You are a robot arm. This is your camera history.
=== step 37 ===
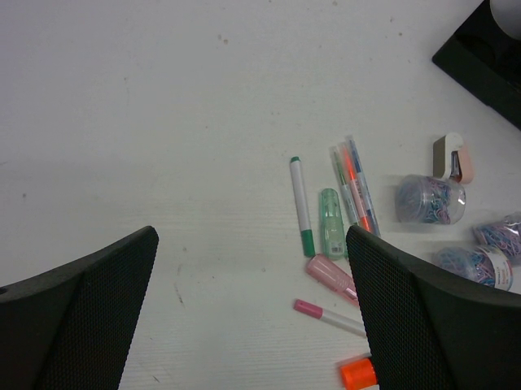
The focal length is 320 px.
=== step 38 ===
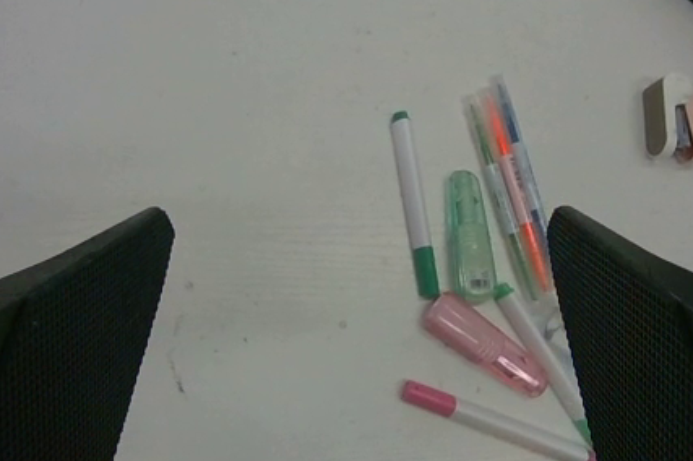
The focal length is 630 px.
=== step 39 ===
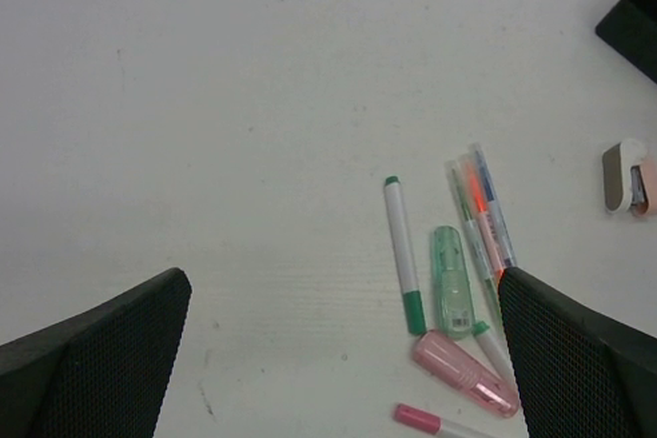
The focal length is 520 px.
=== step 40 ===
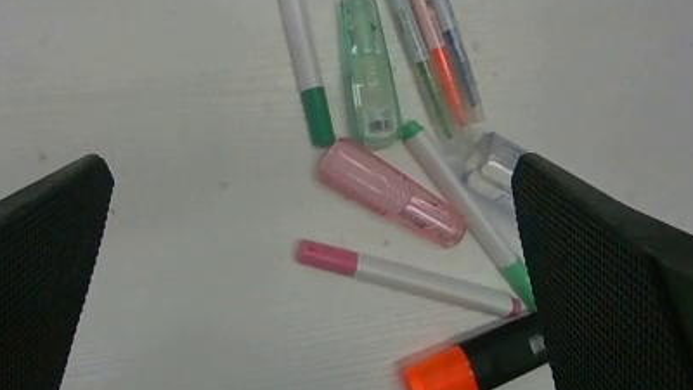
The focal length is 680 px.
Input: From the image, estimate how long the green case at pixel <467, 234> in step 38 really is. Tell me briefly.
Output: Around 3.4 inches long.
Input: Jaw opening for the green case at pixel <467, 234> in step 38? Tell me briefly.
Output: I'd put it at 1.1 inches.
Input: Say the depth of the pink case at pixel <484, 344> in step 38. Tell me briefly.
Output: Looks like 14.9 inches.
